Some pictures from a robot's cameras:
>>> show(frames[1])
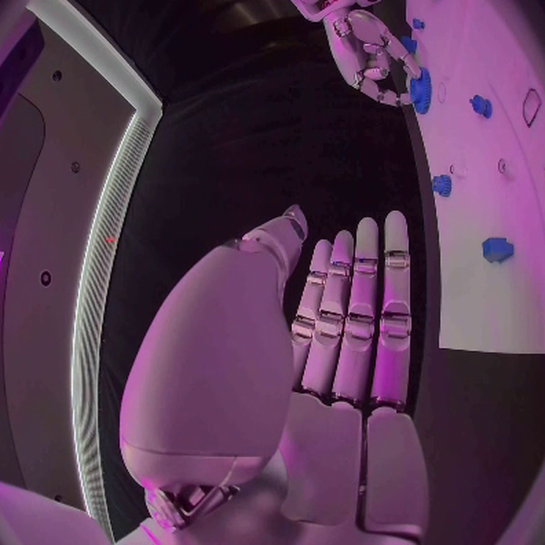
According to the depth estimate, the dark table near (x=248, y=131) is 84.7 cm from the camera.
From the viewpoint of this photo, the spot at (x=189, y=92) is 119.4 cm away.
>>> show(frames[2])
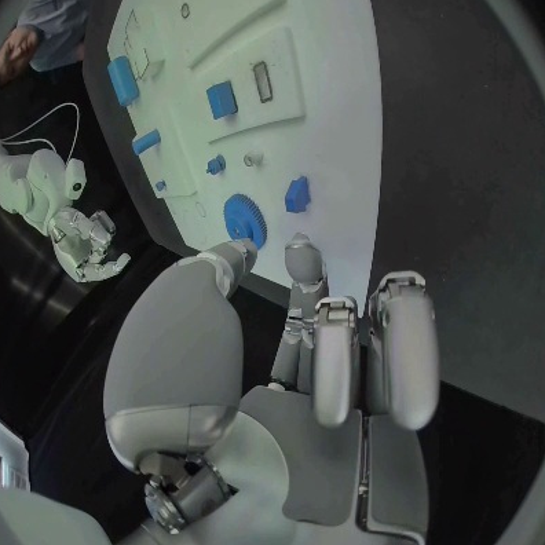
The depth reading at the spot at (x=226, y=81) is 12.4 cm.
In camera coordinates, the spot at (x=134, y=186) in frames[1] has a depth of 112.2 cm.
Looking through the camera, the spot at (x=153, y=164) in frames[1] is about 110.4 cm away.
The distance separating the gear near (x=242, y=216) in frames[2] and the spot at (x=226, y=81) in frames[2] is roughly 11.6 cm.
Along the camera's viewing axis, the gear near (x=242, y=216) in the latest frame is 20.9 cm out.
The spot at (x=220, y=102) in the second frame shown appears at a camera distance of 12.3 cm.
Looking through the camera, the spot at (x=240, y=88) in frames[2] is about 12.4 cm away.
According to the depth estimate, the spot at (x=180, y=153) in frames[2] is 22.0 cm from the camera.
